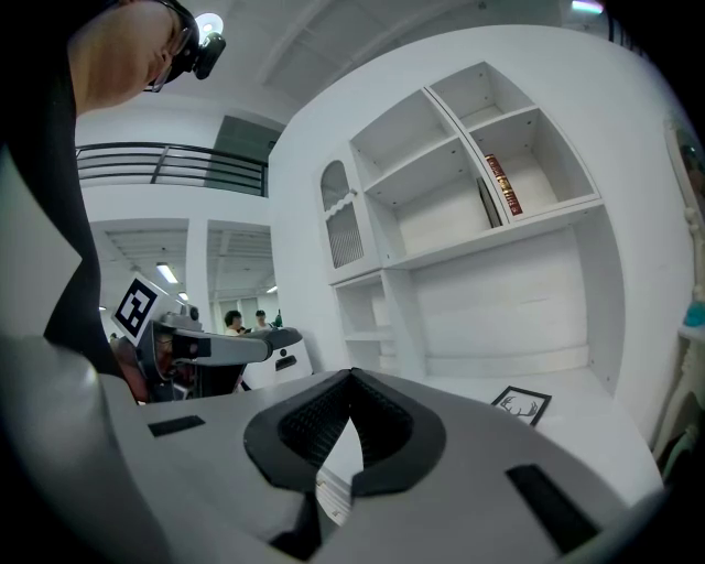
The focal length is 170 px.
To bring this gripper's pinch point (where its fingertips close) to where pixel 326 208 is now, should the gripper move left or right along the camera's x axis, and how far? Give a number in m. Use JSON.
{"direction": "left", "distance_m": 0.119}

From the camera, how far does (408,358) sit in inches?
23.18

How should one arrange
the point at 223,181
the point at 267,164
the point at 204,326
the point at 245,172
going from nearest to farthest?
the point at 204,326
the point at 223,181
the point at 245,172
the point at 267,164

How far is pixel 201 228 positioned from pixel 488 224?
2.409m

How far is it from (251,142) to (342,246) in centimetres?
429.2

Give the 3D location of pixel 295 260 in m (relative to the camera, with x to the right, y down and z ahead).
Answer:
(-0.536, -0.234, 1.524)

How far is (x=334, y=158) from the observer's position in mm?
706

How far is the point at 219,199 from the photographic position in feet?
5.244

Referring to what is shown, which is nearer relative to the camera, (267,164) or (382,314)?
(382,314)

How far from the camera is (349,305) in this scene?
2.635 ft

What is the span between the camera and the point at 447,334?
65.2cm

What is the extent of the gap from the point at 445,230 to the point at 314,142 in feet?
5.014

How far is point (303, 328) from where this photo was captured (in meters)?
1.460

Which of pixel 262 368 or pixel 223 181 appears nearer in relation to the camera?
pixel 262 368

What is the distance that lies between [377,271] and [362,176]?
0.420 metres

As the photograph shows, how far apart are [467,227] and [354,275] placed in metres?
0.502

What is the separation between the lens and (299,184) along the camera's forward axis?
1.489 meters

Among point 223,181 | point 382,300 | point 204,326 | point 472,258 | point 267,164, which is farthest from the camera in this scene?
point 267,164

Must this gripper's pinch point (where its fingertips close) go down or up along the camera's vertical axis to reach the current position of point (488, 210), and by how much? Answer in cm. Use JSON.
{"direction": "up", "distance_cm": 28.3}

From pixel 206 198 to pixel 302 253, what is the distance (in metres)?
1.496

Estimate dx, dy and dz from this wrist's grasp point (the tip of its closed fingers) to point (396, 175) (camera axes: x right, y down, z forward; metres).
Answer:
(0.166, -0.454, 0.428)

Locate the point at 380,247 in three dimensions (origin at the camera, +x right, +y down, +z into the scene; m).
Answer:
(0.104, -0.140, 0.600)

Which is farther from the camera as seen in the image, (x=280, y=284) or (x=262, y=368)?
(x=280, y=284)

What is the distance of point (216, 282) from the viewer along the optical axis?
3462mm

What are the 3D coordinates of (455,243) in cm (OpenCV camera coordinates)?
(28.5, -11.4, 41.2)

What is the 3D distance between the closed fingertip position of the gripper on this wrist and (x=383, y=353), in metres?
0.867

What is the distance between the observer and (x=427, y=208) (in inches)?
26.58
